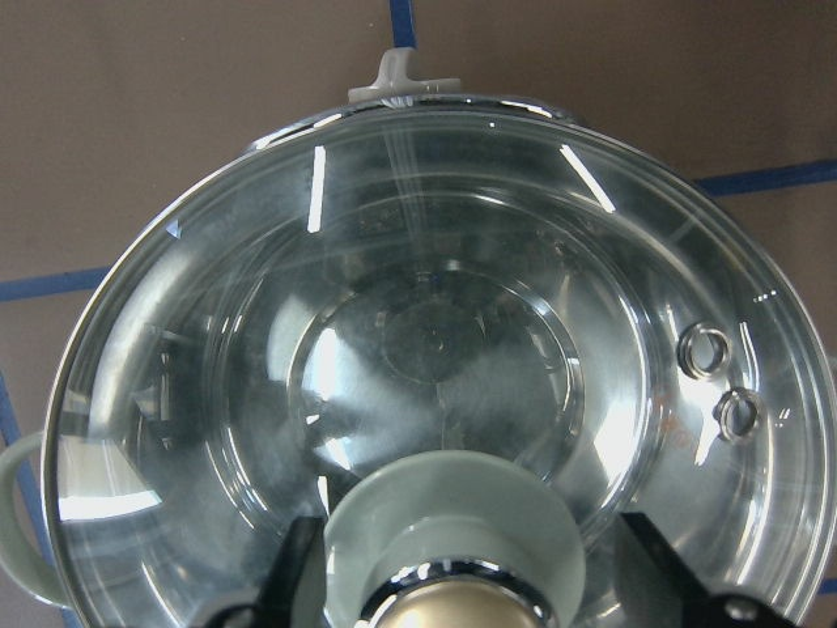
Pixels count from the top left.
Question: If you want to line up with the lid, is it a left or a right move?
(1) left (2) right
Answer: 1

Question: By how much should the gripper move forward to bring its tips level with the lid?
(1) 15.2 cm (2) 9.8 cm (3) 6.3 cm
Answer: 2

